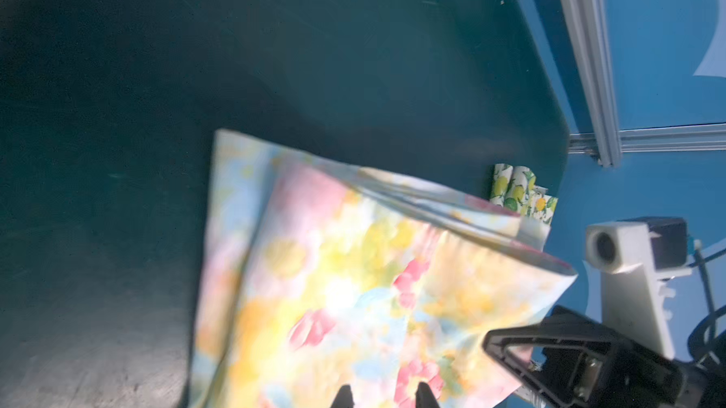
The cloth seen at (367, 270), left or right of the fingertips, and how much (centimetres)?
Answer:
1.0 left
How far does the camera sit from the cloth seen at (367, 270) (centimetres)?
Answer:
15.8
